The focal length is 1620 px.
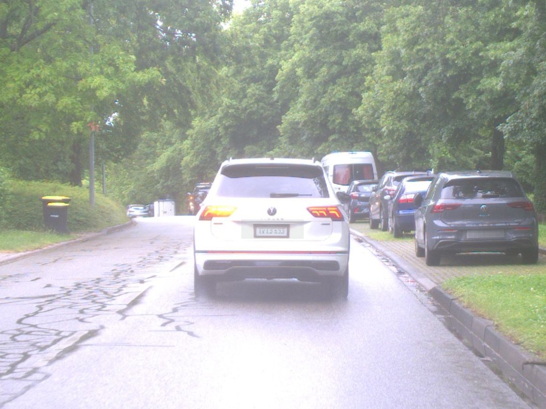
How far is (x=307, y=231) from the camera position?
58.2 feet

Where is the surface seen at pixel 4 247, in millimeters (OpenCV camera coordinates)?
(-5407, 863, 32591)

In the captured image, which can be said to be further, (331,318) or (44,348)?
(331,318)

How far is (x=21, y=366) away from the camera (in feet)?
41.7

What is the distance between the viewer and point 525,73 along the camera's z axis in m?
41.6

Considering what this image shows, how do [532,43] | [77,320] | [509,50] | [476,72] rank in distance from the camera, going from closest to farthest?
[77,320], [532,43], [509,50], [476,72]

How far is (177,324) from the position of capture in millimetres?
15699

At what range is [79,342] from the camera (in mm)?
14377

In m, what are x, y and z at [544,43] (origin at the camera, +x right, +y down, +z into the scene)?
(7.03, -4.15, 41.76)

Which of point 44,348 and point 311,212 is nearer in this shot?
point 44,348

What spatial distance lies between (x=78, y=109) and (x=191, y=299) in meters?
26.9

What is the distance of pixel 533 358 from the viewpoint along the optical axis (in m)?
12.1

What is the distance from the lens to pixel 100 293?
66.7 feet

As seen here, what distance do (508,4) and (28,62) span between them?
48.8 ft

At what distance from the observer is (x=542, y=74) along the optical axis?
42229mm

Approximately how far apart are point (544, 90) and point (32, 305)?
24781mm

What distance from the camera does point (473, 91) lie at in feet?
162

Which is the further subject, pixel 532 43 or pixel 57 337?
pixel 532 43

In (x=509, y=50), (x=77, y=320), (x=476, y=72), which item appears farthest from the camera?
(x=476, y=72)

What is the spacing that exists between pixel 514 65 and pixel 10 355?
118 feet

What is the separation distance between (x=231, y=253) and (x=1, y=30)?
33.2m

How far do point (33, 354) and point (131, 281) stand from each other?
8725mm

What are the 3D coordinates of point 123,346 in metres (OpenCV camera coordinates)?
(-1.27, 1.21, 13.80)
